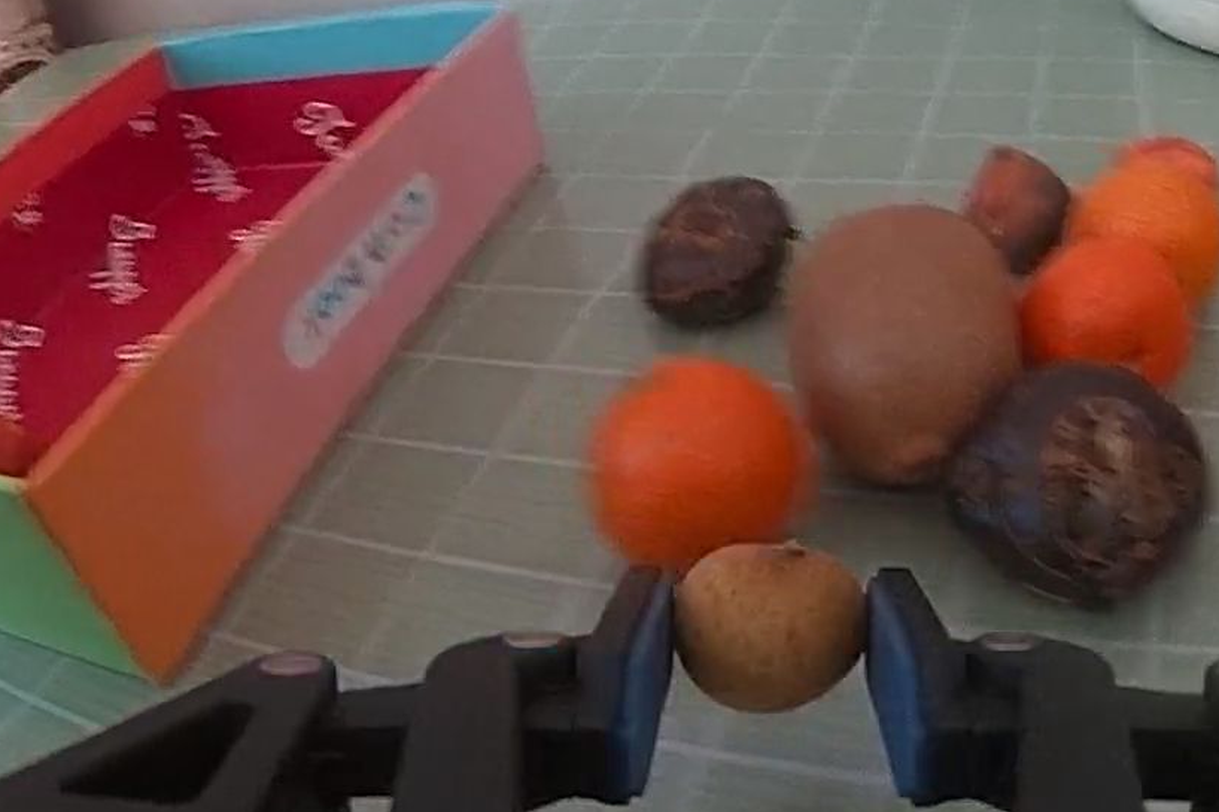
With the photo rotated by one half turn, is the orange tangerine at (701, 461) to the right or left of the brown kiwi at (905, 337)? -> right
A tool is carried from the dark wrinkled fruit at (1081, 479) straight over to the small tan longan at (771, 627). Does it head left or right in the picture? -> left
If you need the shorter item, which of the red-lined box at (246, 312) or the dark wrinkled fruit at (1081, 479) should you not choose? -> the red-lined box
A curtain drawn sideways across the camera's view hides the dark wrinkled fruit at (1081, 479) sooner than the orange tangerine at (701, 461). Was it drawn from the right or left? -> right
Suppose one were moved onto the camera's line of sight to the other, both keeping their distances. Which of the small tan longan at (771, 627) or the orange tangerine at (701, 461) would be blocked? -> the orange tangerine
